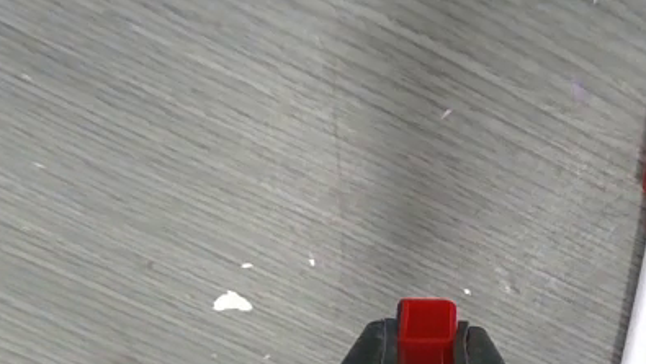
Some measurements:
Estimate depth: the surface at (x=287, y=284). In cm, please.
Close to 20.4 centimeters.

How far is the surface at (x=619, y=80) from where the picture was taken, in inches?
About 6.9 inches from the camera.

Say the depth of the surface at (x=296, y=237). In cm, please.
It's about 20.0 centimeters away.

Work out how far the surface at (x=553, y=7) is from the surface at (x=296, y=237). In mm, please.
I get 91 millimeters.

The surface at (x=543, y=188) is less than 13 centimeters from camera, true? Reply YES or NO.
NO

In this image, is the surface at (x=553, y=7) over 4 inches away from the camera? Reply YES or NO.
YES

